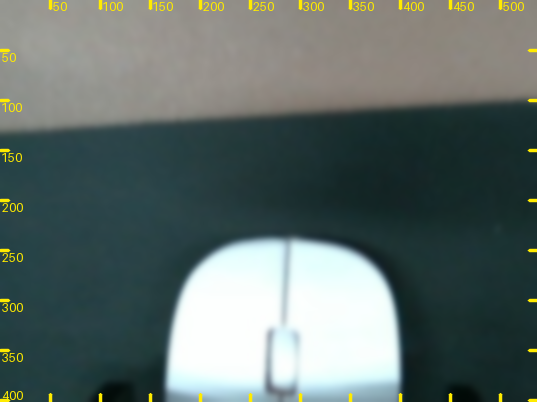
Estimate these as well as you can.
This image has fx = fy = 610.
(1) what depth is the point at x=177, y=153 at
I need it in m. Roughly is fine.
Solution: 0.16 m
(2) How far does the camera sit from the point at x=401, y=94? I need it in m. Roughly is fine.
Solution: 0.15 m
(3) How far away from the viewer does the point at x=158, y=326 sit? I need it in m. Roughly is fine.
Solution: 0.17 m
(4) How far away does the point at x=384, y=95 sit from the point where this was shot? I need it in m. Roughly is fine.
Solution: 0.15 m
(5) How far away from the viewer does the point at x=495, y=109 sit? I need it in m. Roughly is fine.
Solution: 0.15 m
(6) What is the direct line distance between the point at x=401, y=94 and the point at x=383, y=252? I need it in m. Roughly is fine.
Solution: 0.04 m
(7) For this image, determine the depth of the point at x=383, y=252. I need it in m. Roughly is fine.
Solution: 0.16 m
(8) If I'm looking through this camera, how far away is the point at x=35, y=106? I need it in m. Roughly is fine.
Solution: 0.17 m
